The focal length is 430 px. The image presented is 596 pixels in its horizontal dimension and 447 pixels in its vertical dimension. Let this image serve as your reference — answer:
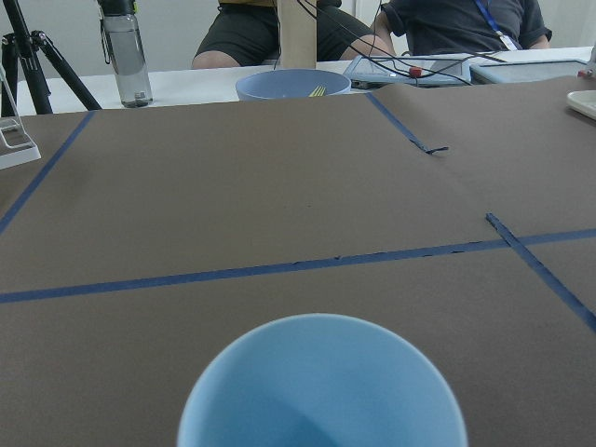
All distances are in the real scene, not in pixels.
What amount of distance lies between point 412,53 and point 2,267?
1.732 meters

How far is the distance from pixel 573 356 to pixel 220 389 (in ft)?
0.650

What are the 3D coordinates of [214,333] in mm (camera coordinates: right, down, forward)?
(-50, 64, 259)

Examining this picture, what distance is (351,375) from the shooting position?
181mm

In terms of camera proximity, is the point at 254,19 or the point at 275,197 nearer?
the point at 275,197

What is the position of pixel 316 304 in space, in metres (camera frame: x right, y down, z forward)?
(0.011, 0.050, 0.278)

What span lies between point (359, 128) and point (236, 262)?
0.290m

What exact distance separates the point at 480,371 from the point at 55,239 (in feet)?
1.052

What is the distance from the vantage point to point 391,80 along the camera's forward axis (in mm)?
998

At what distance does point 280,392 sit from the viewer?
0.583 feet

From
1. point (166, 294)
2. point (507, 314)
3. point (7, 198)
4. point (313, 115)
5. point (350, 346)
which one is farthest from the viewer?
point (313, 115)

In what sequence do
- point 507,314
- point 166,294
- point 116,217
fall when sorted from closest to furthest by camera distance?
point 507,314 < point 166,294 < point 116,217

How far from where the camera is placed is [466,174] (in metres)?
0.426

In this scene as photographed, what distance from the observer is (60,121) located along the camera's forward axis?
1.907 feet

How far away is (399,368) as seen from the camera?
0.554ft

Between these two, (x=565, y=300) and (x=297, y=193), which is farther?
(x=297, y=193)

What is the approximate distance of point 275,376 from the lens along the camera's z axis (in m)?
0.176

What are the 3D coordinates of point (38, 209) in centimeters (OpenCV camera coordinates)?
(-23.2, -1.5, 38.6)

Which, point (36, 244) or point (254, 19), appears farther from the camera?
point (254, 19)

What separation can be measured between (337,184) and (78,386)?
27.0cm

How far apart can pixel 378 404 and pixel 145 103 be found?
0.932m

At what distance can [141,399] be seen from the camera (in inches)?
8.75

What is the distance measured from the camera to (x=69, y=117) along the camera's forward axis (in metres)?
0.591
